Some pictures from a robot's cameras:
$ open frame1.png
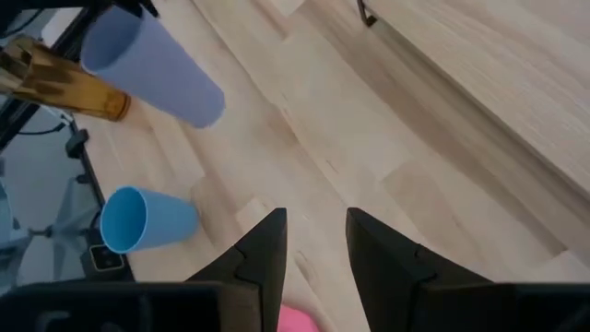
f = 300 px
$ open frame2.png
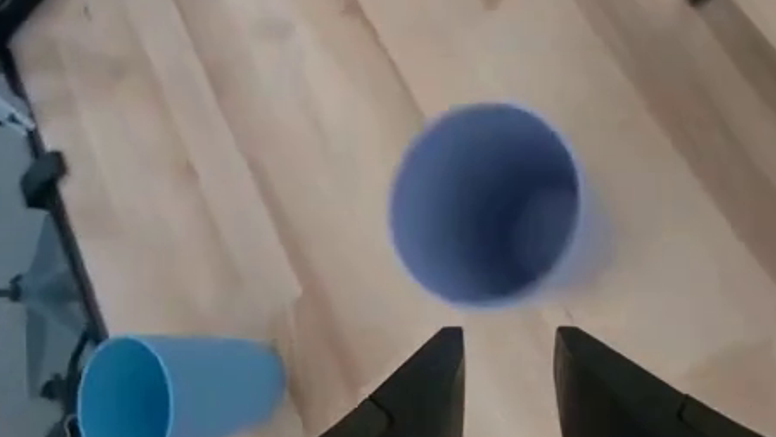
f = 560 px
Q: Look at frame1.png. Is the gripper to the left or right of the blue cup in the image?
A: right
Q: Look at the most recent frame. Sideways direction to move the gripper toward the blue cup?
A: left
